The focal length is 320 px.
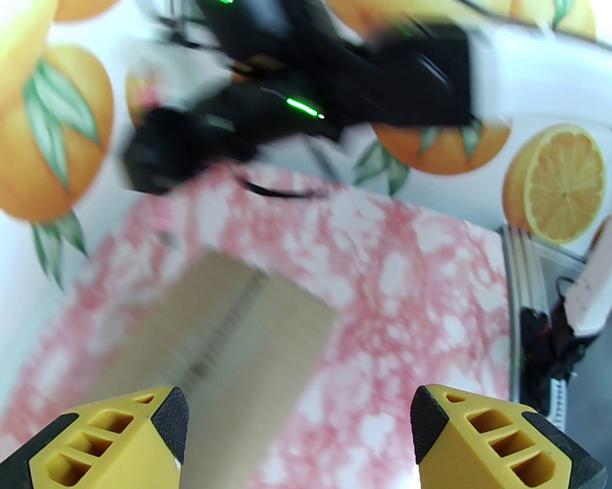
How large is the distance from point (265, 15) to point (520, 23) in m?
0.140

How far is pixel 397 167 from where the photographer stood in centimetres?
59.7

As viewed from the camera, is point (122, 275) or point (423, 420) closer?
point (423, 420)

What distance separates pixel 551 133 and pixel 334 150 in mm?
441

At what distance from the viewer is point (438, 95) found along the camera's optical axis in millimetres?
134

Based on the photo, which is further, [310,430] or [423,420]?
[310,430]

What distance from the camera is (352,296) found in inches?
17.81

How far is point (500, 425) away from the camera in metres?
0.060

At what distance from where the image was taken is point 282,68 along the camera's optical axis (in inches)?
6.27

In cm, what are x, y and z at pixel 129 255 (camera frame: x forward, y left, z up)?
(47.1, 27.2, -1.4)

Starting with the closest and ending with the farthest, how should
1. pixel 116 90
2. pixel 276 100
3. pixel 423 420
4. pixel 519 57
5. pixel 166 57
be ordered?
pixel 423 420 → pixel 519 57 → pixel 276 100 → pixel 166 57 → pixel 116 90

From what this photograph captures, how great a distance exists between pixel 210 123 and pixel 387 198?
1.523 feet

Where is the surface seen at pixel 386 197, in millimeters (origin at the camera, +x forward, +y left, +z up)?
(597, -169, 93)

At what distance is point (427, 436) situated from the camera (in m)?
0.077

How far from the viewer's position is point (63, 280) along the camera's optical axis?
43.3 cm

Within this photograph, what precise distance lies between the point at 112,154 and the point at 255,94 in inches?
17.35

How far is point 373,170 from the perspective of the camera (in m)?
0.621

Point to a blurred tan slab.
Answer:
[230,325]
